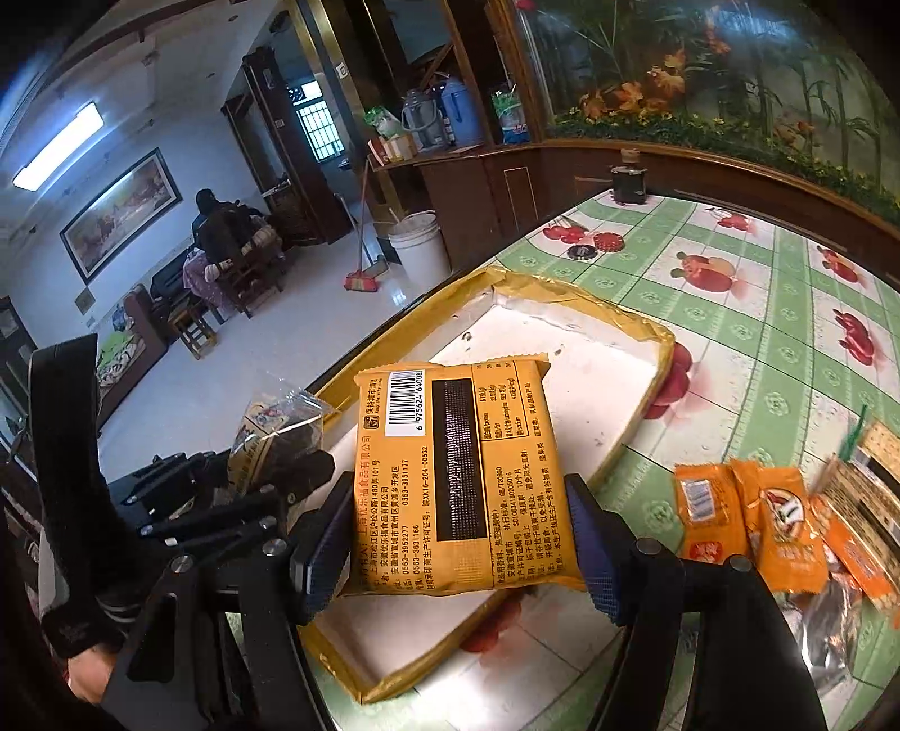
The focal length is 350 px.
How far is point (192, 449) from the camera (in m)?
1.600
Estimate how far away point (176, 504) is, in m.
0.130
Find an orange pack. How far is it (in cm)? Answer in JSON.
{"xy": [707, 498], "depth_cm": 14.8}
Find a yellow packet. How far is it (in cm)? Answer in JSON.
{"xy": [460, 491], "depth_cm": 10.3}
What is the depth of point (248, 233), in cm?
244.9
